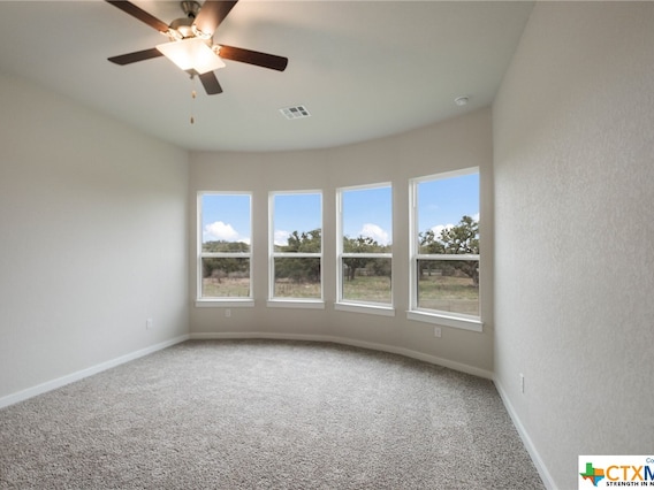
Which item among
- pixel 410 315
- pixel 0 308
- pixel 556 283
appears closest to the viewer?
pixel 556 283

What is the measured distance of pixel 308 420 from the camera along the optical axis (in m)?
2.73

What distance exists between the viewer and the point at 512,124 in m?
2.78

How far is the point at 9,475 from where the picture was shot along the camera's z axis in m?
2.00

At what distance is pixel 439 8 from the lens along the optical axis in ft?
7.13

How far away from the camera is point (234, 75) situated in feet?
9.61

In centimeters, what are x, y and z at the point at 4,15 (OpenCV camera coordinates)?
(-206, -147, 215)

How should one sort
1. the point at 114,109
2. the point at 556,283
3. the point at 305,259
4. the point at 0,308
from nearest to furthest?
1. the point at 556,283
2. the point at 0,308
3. the point at 114,109
4. the point at 305,259

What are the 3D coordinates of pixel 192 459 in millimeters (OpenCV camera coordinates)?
(-853, 1360, 2191)

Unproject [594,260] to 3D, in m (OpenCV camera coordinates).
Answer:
(1.11, 0.06, 1.51)

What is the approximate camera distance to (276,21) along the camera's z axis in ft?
7.38

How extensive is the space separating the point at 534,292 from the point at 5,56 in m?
4.20

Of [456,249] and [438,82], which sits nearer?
[438,82]

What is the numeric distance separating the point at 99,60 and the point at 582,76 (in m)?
3.17

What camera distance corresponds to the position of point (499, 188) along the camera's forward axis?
3319 millimetres

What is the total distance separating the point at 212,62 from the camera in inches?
86.2

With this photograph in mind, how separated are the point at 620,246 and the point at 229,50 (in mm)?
2217

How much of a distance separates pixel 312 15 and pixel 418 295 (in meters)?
3.24

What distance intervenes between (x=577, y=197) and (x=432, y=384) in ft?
7.83

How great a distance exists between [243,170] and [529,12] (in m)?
3.89

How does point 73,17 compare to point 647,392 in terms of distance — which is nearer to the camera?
point 647,392

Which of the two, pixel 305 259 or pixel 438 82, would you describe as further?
pixel 305 259

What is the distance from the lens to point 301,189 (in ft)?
16.9
